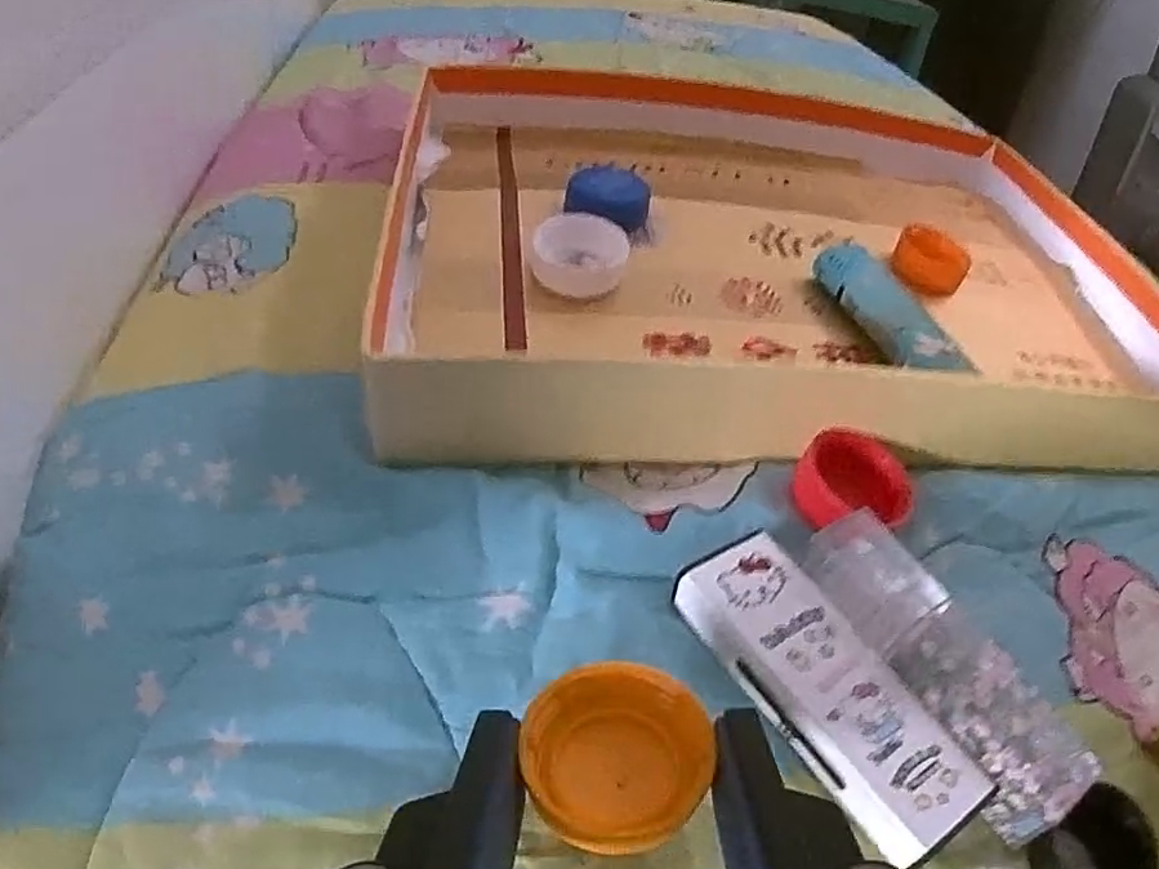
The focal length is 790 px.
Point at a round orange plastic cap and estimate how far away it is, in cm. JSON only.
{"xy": [619, 772], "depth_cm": 12.1}
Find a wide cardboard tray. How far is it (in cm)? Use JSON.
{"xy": [761, 431], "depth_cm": 19.0}
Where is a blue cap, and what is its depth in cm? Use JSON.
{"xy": [609, 196], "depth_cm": 25.5}
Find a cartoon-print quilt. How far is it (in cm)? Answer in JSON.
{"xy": [271, 557], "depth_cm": 16.2}
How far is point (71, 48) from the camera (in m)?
0.165
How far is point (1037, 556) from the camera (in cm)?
19.4
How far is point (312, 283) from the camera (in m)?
0.233
